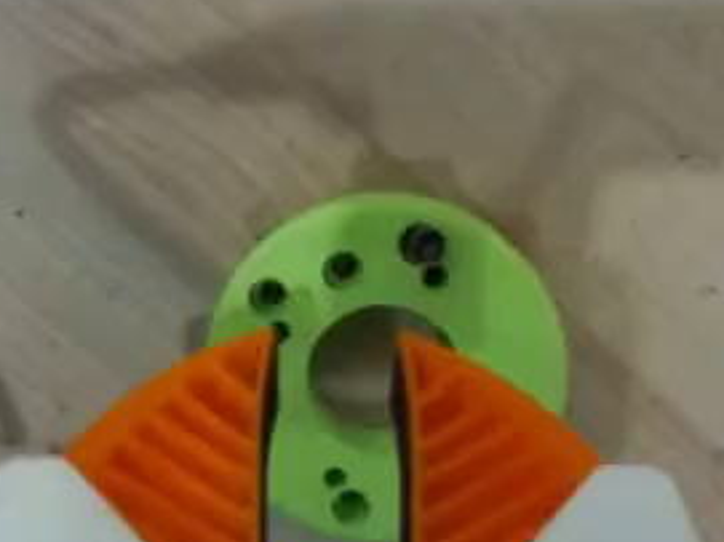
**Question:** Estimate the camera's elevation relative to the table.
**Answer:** 0.250 m

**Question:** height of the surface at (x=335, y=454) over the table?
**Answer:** 0.018 m

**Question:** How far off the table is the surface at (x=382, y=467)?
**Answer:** 0.020 m

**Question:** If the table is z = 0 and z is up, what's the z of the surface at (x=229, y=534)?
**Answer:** 0.135 m

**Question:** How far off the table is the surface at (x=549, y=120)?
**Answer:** 0.000 m

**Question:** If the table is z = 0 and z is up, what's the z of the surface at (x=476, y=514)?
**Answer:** 0.128 m

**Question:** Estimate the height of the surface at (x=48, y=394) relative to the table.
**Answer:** 0.000 m

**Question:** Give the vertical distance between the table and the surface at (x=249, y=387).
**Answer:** 0.107 m

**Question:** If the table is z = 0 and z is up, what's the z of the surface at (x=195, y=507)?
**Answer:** 0.131 m

